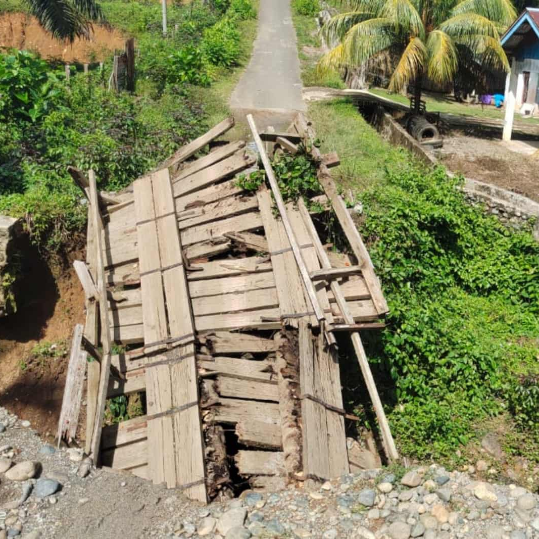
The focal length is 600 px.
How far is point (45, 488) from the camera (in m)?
4.62
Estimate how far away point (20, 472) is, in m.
4.70
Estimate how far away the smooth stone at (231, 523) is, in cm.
449.2
